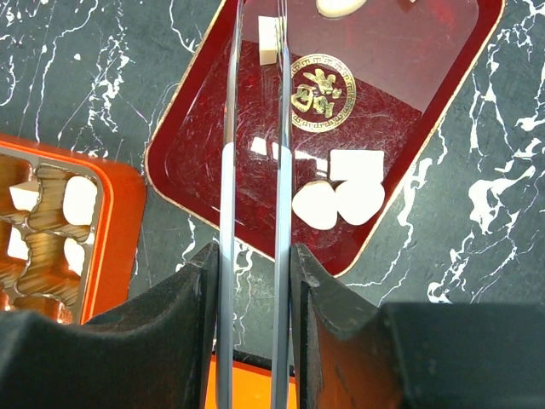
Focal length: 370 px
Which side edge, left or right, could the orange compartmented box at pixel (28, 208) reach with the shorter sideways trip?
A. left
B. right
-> A
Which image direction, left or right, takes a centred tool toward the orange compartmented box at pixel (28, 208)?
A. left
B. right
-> A
